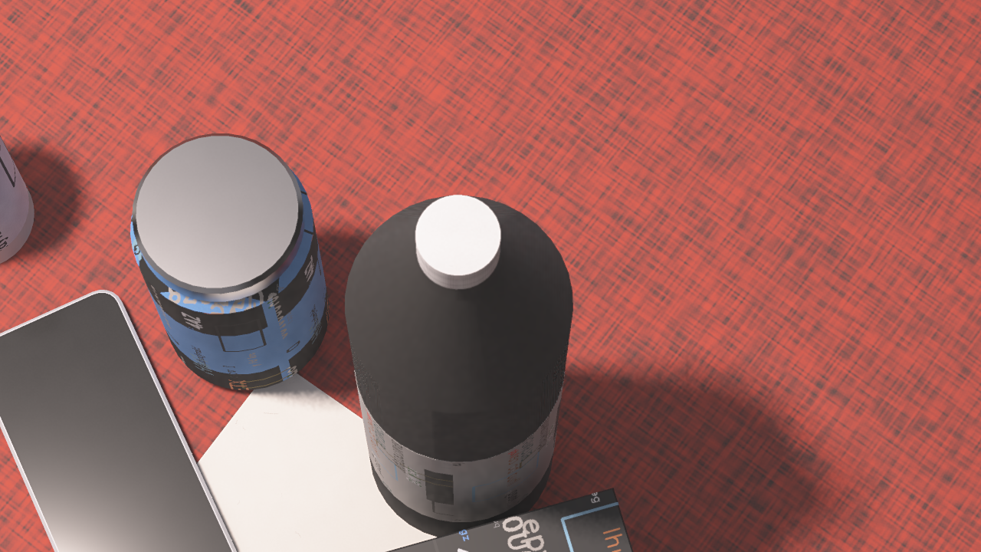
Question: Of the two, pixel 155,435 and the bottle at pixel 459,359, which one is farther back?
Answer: pixel 155,435

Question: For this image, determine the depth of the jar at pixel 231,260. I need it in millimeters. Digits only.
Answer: 992

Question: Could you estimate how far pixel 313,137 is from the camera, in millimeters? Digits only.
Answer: 1171

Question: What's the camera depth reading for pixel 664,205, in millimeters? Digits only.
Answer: 1161

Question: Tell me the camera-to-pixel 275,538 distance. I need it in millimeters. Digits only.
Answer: 1105

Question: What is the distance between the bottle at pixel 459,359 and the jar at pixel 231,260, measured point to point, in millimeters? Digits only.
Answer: 165

